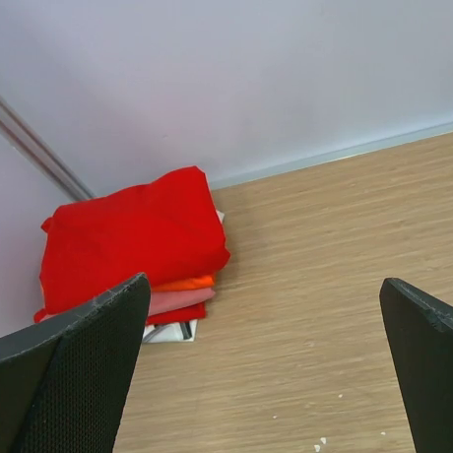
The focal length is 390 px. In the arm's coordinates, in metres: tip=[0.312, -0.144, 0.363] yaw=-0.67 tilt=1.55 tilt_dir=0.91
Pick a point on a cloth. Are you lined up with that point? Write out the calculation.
Cloth: at (104, 240)
Spot straight below the gripper: (356, 449)
Gap right in the picture ≈ -0.284 m
Gap up in the picture ≈ 0.238 m
Picture right, in the arm's axes = (cos(yaw), sin(yaw)) = (cos(-0.67), sin(-0.67)) = (0.784, -0.621)
Picture up, in the arm's axes = (-sin(yaw), cos(yaw)) = (0.621, 0.784)
Move = gap right × picture right + gap up × picture up = -0.284 × (0.784, -0.621) + 0.238 × (0.621, 0.784) = (-0.075, 0.363) m
Target = tip + move = (0.312, -0.144) + (-0.075, 0.363) = (0.237, 0.219) m
Distance to move = √((-0.075)² + 0.363²) = 0.371 m
Lined up (within 0.02 m)? 0.371 ≥ 0.02, so no
